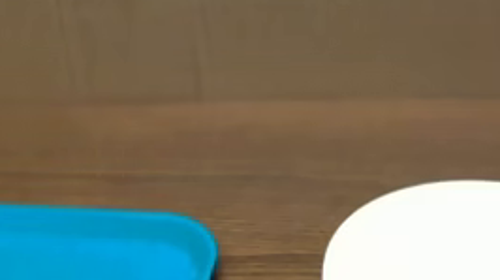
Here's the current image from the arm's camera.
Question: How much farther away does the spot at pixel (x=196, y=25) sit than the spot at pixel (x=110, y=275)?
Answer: 0.228 meters

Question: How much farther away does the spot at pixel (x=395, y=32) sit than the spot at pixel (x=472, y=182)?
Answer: 0.186 meters

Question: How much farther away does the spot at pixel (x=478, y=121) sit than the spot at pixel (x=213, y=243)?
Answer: 0.156 meters

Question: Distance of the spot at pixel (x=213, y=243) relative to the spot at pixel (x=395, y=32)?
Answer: 0.302 meters

